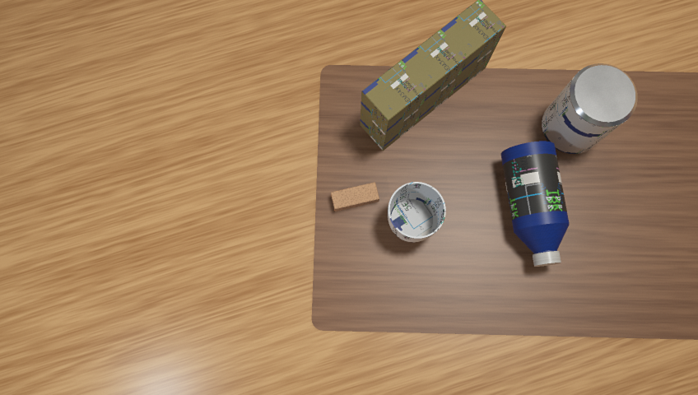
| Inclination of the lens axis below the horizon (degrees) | 77 |
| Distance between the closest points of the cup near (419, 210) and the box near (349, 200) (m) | 0.017 |
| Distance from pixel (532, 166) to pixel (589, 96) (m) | 0.096 |
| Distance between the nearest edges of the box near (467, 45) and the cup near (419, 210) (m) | 0.062 |
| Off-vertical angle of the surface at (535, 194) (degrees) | 72 |
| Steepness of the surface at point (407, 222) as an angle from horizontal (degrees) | 0 |
